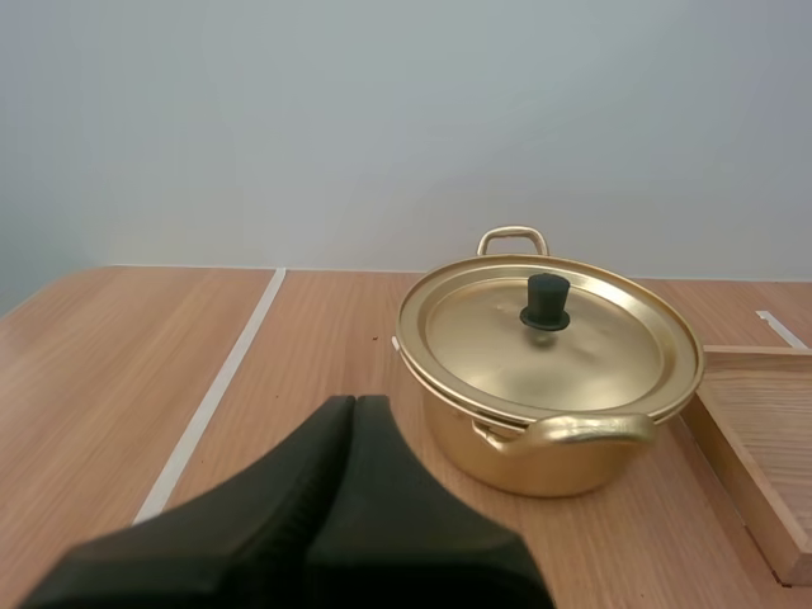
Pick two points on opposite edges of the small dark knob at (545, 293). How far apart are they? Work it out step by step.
True size: about 3.2 cm
Endpoints: (545, 273), (545, 330)
Size in the image = 330 - 273 = 57 px
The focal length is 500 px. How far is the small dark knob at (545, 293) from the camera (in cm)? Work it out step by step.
Distance from the camera = focal length * true size / size in the image = 500 * 3.2 / 57 = 28.1 cm
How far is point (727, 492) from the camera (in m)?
0.271
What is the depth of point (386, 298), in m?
0.454
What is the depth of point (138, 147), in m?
0.441
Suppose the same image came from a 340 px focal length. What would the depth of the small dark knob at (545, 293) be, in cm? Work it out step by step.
Distance from the camera = focal length * true size / size in the image = 340 * 3.2 / 57 = 19.1 cm
